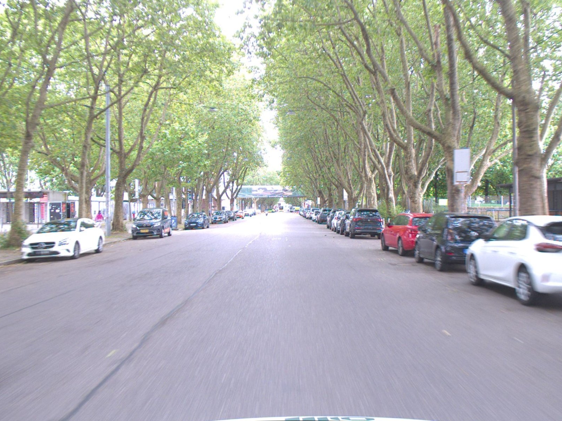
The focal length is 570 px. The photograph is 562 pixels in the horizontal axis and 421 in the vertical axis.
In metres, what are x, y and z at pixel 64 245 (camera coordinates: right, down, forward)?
(-7.54, 1.17, 20.05)

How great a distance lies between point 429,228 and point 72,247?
12.3m

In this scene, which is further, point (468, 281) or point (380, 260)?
point (380, 260)

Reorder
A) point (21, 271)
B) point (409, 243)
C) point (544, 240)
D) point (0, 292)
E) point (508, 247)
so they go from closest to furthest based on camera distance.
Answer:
point (544, 240), point (508, 247), point (0, 292), point (21, 271), point (409, 243)

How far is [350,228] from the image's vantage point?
32.3m

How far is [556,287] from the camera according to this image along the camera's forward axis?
8.84 metres

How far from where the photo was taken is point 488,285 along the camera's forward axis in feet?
37.8

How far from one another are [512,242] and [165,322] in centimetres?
626

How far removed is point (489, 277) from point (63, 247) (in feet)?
48.1

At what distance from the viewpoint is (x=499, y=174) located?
70818mm

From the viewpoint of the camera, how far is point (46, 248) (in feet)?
65.3

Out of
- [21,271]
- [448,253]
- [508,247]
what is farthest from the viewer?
[21,271]

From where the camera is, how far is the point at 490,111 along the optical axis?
53.8 m

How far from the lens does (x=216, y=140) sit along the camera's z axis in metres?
61.8

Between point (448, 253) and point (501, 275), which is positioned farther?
point (448, 253)

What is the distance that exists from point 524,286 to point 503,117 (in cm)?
3753

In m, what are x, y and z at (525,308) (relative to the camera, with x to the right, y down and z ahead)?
(3.85, 1.48, 8.81)

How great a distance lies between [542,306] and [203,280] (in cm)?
691

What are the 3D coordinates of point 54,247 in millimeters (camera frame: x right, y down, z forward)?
(-7828, 1221, 19916)

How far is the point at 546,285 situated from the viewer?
8933 millimetres

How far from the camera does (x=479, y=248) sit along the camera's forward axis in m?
11.7

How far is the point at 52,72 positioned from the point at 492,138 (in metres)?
33.4

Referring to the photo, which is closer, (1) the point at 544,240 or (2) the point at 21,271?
(1) the point at 544,240
